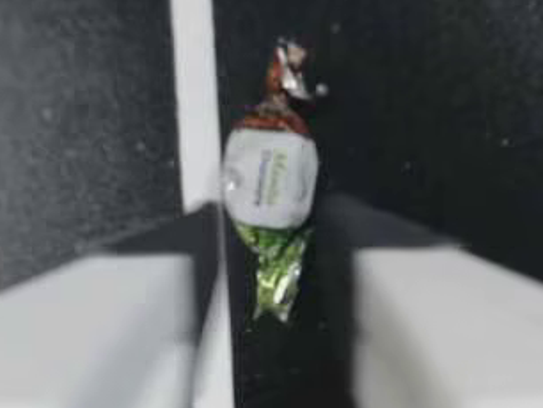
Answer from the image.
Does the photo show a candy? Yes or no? Yes
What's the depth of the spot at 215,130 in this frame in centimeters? Roughly 26.0cm
